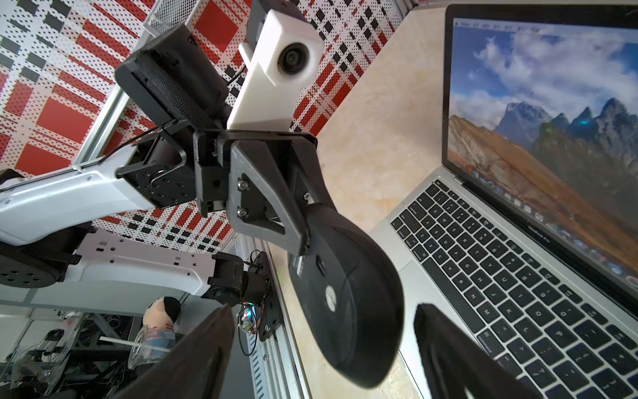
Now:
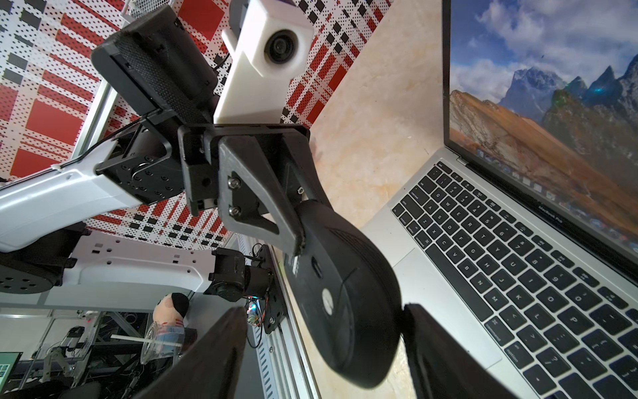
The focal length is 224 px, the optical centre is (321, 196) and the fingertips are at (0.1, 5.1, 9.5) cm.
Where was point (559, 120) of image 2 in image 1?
[546, 149]
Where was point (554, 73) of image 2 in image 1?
[542, 109]
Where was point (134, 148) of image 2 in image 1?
[154, 156]
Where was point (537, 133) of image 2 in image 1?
[527, 160]
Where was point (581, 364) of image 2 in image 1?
[565, 376]
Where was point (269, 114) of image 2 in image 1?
[279, 123]
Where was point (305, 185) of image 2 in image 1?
[311, 189]
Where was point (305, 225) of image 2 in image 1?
[311, 226]
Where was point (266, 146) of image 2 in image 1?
[275, 151]
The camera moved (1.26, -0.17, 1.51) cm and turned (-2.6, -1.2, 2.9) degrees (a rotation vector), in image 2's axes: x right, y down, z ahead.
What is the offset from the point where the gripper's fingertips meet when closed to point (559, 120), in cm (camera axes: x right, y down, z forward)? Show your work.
In image 1: (546, 149)
Lens distortion: small
With the camera's turn undone = (546, 149) rotated by (2.6, 1.2, -2.9) degrees = (555, 125)
Shift in y = 125 - 120 = 5 px, too small to triangulate
Depth by eye: about 18.2 cm
Right of the camera: about 19.4 cm
Down from the camera: about -5.7 cm
Offset = (right, down, depth) - fingertips = (19.4, -5.7, 18.2) - (0.1, 5.1, 9.5) = (19.3, -10.8, 8.7) cm
Would the fingertips close on that exact spot? no
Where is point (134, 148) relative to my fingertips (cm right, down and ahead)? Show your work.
In image 1: (154, 156)
Lens distortion: small
With the camera's turn undone = (154, 156) rotated by (2.6, 1.2, -2.9) degrees = (158, 154)
Shift in x = 158 - 134 = 24 px
Pixels from centre = 158 - 321 = -163 px
Depth = (focal length * move right - pixels from centre * move ahead) / shift = (224 * 1.26 - (-163) * 1.51) / 24 = (282.24 - (-246.13)) / 24 = 528.37 / 24 = 22.0 cm
Right of the camera: about -18.5 cm
Down from the camera: about -4.3 cm
Offset = (right, down, depth) - fingertips = (-18.5, -4.3, 22.0) - (0.1, 5.1, 9.5) = (-18.6, -9.4, 12.5) cm
Would the fingertips close on that exact spot? no
